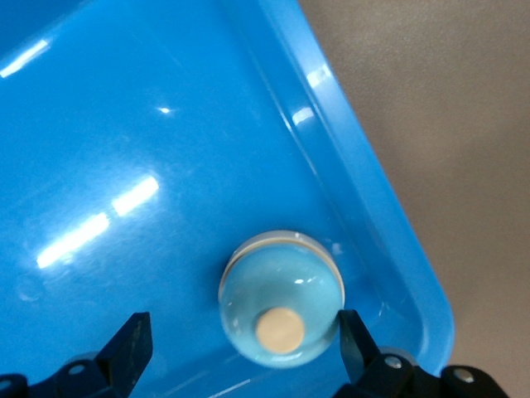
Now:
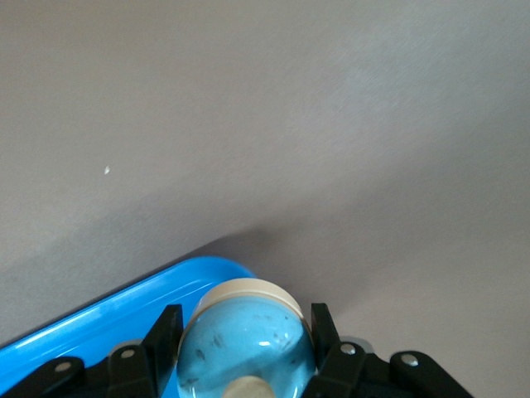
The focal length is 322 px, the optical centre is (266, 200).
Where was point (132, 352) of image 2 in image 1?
on the gripper
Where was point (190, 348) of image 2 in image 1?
moved
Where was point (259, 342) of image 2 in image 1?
moved
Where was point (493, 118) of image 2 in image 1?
out of view
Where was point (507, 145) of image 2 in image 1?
out of view
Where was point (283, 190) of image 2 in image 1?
out of view
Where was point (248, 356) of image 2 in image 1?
moved
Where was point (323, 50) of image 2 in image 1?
out of view
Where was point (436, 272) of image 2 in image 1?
out of view
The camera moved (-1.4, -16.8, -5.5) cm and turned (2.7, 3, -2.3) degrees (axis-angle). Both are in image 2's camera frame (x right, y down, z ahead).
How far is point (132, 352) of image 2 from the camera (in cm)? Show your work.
Match in image 1: it moves with the camera, so can't triangulate
Estimated depth ≈ 11.1 cm
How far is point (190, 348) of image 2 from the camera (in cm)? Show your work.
Match in image 1: it moved, so can't triangulate
Estimated depth ≈ 12.8 cm
